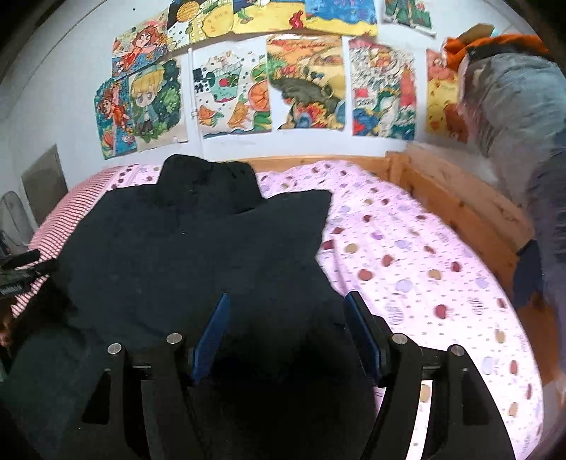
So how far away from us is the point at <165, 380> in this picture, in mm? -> 51 mm.
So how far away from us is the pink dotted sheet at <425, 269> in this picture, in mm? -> 229 mm.
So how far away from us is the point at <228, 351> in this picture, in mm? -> 168 mm.
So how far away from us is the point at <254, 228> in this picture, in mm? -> 313 mm.
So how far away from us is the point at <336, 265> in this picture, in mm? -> 265 mm.
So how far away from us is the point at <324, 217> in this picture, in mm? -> 319 mm.
